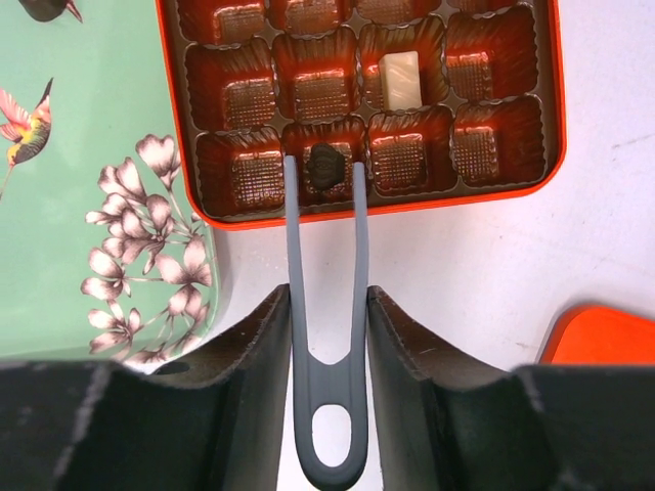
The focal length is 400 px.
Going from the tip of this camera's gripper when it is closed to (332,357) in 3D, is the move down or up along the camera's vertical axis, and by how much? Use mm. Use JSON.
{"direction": "down", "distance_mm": 53}

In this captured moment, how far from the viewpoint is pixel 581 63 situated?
0.237m

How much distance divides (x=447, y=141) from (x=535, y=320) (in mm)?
131

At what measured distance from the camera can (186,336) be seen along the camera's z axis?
248 millimetres

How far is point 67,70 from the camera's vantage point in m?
0.238

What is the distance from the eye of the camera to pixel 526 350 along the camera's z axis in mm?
253

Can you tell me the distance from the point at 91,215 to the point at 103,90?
0.076m

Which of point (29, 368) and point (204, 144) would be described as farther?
point (204, 144)

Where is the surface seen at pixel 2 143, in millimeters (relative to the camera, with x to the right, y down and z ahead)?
(-202, -64, 242)

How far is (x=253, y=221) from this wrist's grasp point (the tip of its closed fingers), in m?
0.063

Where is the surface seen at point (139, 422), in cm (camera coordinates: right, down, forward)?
(-1.7, 1.5, 3.5)

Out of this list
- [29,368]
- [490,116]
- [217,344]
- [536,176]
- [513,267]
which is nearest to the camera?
[29,368]

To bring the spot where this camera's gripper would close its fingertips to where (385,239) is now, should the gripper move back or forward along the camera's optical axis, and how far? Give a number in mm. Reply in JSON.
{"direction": "forward", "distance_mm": 98}

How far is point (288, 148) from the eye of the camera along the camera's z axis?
210mm

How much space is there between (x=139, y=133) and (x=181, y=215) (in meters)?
0.055

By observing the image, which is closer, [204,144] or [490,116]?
[204,144]

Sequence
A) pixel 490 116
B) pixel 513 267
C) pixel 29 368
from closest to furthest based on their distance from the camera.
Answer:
1. pixel 29 368
2. pixel 490 116
3. pixel 513 267

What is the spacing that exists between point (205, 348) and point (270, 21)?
0.188m

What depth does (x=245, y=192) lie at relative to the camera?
244 mm

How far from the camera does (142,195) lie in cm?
24.5

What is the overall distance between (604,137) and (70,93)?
1.065ft

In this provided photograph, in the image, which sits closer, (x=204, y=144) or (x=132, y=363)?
(x=204, y=144)

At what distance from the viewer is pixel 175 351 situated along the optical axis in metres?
0.240

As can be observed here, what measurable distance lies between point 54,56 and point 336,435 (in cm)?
29.2

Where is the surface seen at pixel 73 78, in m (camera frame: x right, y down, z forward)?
(-0.156, -0.102, 0.238)

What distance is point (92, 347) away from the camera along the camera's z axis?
0.254 meters

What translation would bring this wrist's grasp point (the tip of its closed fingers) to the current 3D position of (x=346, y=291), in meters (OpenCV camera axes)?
(0.010, 0.010, 0.102)
